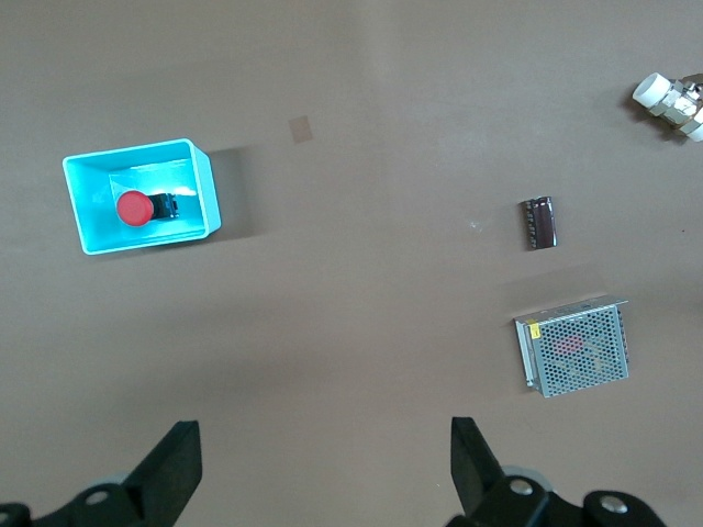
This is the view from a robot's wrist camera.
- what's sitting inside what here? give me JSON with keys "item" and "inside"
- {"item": "red push button", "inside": "cyan box"}
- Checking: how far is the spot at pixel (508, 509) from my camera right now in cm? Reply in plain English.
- The spot at pixel (508, 509) sits about 10cm away.
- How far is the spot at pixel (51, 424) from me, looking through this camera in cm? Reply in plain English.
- Approximately 57cm.
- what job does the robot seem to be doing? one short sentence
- It looks like it's sorting electrical parts into a bin.
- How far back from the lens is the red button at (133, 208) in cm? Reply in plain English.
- Estimated at 46cm.
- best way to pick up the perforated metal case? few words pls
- Grip opposite sides, keep it level, don't squeeze hard.
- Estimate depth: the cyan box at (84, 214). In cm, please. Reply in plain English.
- 47cm, roughly.
